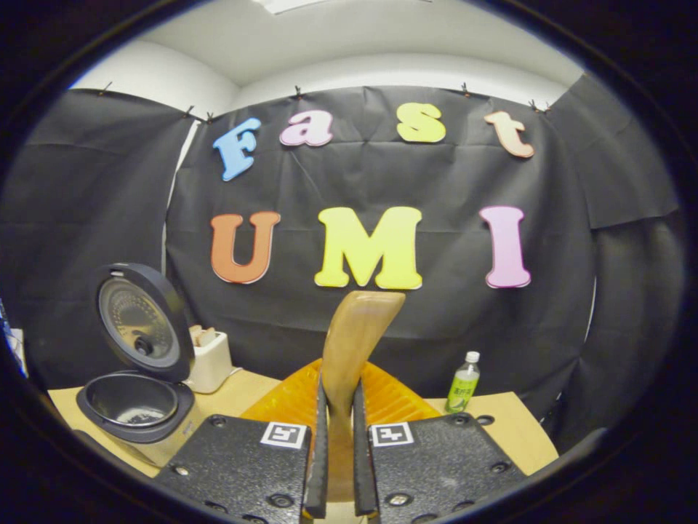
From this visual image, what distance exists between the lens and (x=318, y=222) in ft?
2.624

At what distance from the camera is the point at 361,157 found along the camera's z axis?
80.5 centimetres

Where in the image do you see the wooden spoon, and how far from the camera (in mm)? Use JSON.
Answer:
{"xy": [352, 349], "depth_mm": 96}

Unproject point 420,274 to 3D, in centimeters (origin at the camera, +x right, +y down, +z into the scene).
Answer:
(23.2, 4.3, 72.6)

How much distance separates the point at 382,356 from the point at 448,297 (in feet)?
1.007

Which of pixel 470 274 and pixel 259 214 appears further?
pixel 259 214

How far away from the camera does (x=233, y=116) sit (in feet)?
2.739

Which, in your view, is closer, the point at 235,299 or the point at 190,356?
the point at 190,356

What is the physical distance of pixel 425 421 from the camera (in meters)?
0.061

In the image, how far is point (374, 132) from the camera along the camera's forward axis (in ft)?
2.637

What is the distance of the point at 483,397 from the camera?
0.522 metres

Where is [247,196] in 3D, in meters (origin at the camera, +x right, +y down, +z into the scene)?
(-0.392, -0.293, 0.816)

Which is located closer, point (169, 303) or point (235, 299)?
point (169, 303)

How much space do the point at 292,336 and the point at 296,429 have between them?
0.772 meters

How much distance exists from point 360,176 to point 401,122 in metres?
0.346

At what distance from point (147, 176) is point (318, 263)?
3.264 ft

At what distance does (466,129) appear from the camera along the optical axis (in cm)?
72.2

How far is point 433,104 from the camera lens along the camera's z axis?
0.760m
